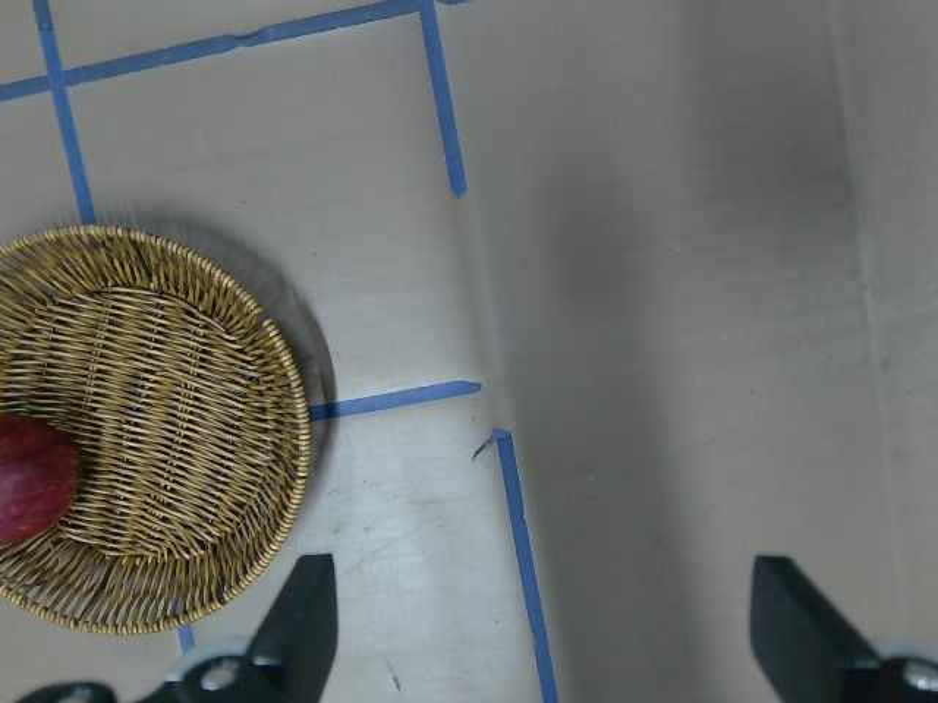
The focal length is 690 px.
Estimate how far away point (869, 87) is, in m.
0.408
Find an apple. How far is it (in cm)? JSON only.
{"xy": [40, 475], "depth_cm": 39.2}
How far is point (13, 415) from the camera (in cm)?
40.7
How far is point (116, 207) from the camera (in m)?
0.433
